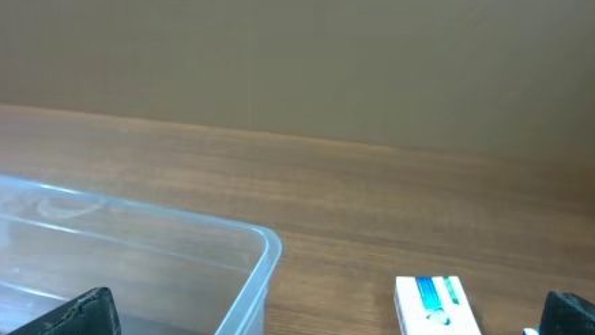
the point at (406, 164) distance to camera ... 57.8 centimeters.
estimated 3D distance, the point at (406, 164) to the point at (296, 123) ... 17.1 centimeters.
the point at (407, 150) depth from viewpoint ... 61.7 centimeters.
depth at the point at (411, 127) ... 60.6 centimeters.
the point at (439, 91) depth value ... 57.4 centimeters.
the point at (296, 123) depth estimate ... 64.2 centimeters.
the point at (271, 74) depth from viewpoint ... 61.5 centimeters.
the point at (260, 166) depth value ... 56.7 centimeters.
